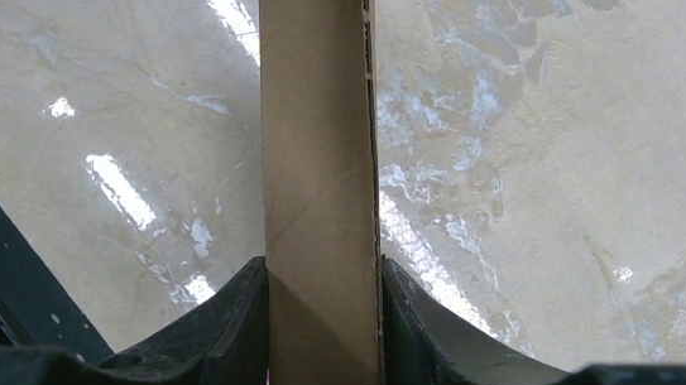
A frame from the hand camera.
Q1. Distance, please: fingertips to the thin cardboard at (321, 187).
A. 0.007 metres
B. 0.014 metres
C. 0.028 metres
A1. C.

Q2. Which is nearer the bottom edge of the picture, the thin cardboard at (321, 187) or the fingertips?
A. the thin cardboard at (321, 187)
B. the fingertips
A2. B.

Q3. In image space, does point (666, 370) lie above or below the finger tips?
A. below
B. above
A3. A.

